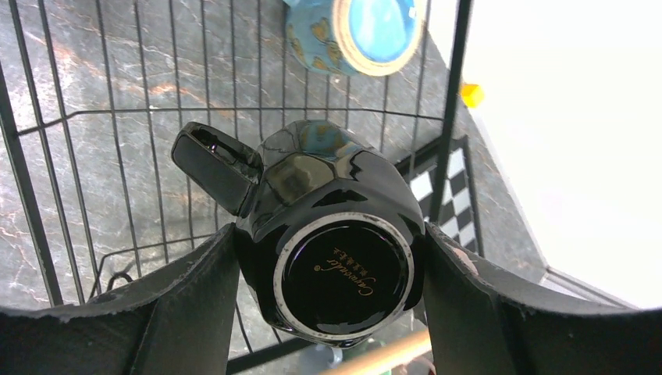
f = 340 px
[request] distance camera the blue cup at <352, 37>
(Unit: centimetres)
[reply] 25.6 cm
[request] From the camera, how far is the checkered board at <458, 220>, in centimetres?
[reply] 55.2 cm
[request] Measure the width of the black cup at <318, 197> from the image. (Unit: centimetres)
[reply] 6.9 cm
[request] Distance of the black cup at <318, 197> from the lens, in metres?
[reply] 0.111 m
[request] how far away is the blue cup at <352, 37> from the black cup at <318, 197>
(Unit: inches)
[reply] 7.4 in
